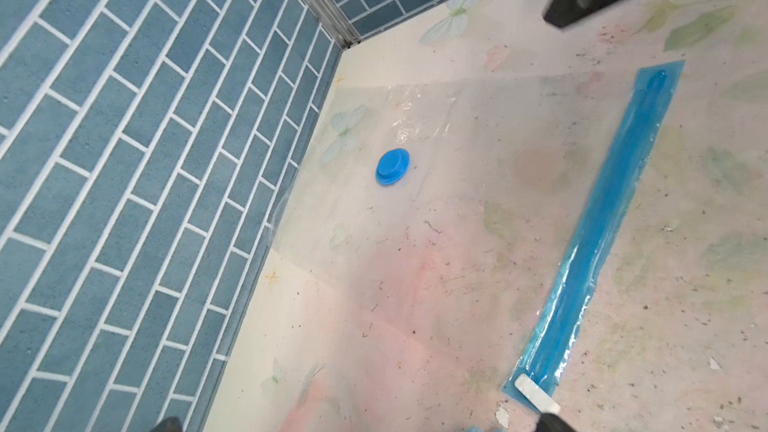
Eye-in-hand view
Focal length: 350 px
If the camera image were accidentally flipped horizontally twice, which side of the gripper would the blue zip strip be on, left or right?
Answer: Right.
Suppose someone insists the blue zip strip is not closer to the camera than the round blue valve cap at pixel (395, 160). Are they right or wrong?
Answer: Wrong.
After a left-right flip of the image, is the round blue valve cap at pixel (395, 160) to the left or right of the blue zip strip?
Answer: Right.
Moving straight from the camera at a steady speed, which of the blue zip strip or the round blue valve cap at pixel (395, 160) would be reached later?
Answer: The round blue valve cap.
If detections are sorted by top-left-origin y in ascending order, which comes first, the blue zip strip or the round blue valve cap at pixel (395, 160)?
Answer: The round blue valve cap.
